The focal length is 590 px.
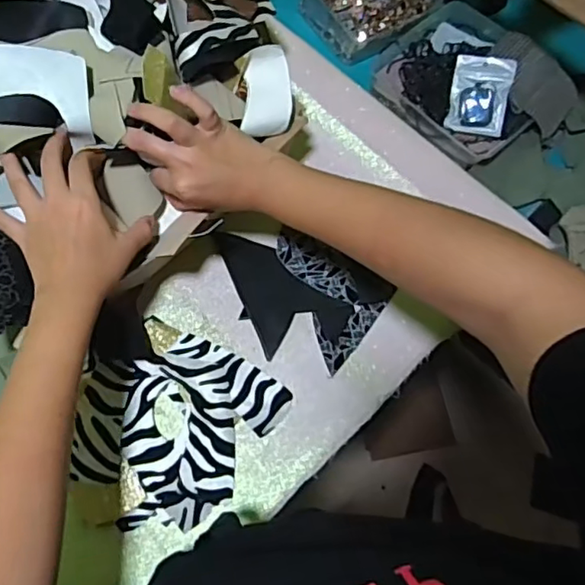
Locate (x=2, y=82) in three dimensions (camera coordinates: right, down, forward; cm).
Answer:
(-23.5, -17.0, 42.3)

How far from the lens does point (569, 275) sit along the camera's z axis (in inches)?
13.54

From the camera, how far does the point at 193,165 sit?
44.8cm

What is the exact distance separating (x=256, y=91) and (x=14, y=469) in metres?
0.365

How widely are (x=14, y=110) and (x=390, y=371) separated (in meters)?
0.428

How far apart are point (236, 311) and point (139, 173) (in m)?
0.175

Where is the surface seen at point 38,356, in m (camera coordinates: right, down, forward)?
(-0.168, 0.042, 0.368)

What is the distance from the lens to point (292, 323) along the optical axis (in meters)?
0.611

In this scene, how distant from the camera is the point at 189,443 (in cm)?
54.9

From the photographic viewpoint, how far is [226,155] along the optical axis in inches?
18.11

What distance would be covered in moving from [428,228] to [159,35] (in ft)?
0.943

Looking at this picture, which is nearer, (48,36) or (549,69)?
(48,36)

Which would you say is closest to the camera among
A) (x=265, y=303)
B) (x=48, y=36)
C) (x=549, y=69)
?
(x=48, y=36)

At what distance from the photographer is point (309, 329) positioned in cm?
61.2

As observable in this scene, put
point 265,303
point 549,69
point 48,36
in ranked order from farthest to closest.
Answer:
1. point 549,69
2. point 265,303
3. point 48,36

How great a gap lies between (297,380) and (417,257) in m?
0.245

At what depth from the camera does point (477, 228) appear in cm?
37.8

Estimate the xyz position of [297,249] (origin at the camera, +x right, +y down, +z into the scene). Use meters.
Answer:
(0.000, -0.049, 0.624)

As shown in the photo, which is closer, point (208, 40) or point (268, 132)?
point (208, 40)

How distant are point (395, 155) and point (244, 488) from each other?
400 millimetres

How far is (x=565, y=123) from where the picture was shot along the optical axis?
0.853 m

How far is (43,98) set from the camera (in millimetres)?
435
